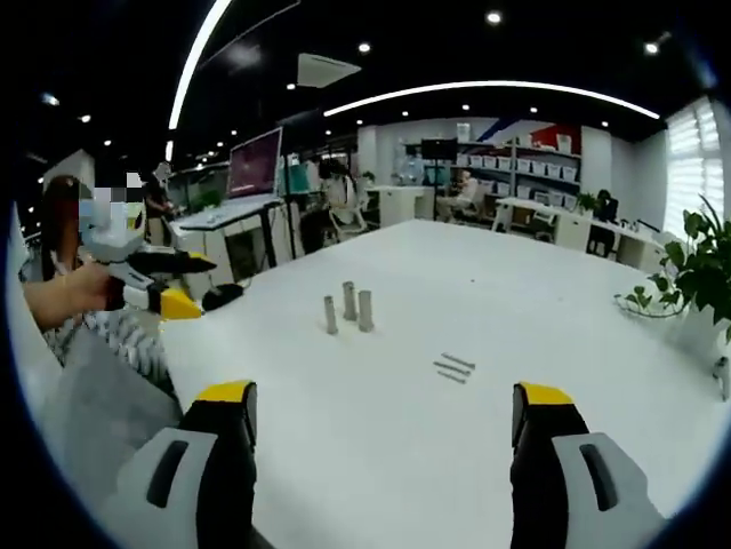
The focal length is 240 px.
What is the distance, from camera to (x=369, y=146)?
19.248 ft

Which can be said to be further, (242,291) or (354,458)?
(242,291)

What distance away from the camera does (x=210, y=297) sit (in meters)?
0.444

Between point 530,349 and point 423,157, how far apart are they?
13.364 feet

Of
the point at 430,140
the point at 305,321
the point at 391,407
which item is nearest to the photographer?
the point at 391,407

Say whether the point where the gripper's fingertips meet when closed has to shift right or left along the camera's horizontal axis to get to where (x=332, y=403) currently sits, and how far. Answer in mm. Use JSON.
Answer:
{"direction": "left", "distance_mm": 55}

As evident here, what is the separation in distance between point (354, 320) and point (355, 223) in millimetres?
2278

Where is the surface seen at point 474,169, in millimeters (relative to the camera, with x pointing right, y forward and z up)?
(2198, 4740, 2463)

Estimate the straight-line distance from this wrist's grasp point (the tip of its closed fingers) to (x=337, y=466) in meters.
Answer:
0.135

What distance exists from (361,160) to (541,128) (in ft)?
15.465

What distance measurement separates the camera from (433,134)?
199.49 inches

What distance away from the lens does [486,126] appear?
14.455 ft

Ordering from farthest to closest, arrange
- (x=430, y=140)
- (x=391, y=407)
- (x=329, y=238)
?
(x=430, y=140) > (x=329, y=238) > (x=391, y=407)

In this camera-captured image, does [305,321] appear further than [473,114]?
No

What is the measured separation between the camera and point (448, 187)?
15.186 feet

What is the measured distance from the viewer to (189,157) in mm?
3740

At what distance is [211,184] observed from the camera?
4164 mm

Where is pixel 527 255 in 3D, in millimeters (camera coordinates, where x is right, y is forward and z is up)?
(521, 724, 83)

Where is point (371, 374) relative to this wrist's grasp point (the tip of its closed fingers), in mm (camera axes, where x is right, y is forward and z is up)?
(-10, 174, -62)

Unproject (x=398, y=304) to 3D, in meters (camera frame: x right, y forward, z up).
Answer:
(0.041, 0.460, -0.048)

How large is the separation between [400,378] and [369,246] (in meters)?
0.575

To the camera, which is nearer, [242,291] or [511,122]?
[242,291]

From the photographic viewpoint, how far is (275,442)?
198 mm

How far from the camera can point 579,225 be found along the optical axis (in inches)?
78.63

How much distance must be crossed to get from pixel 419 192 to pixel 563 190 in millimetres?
3119

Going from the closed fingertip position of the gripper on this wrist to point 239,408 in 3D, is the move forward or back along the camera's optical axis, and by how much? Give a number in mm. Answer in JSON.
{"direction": "back", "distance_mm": 52}

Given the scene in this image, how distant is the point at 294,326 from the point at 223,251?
1814 millimetres
